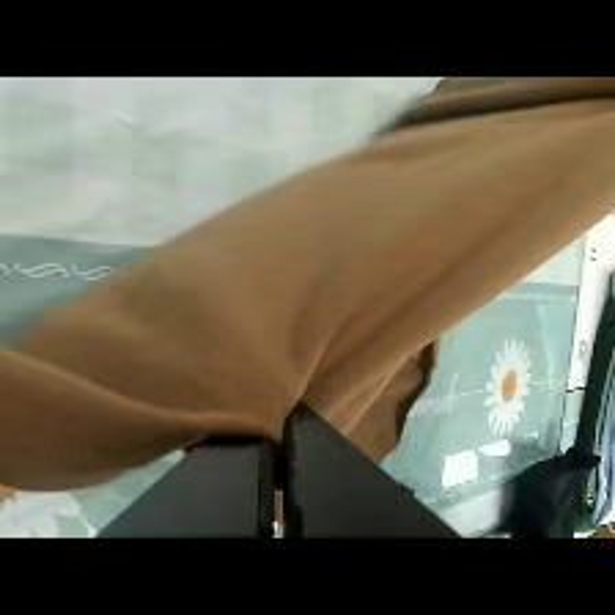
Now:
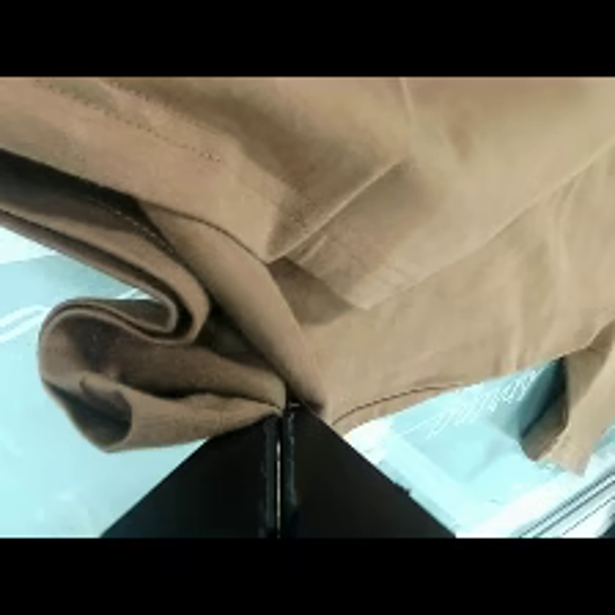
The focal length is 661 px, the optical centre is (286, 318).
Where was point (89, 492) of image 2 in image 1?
out of view
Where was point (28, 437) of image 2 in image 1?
out of view
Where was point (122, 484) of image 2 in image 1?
out of view
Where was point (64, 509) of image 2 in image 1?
out of view
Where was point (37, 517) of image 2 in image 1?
out of view
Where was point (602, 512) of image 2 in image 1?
out of view
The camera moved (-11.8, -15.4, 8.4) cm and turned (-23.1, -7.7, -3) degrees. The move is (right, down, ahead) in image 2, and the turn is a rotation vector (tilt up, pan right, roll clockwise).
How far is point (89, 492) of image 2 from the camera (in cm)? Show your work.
Same point in image 1: out of view, so can't triangulate
Depth by eye ~ 23.6 cm
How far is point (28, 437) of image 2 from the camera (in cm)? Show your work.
Same point in image 1: out of view, so can't triangulate
Depth by eye ~ 21.0 cm
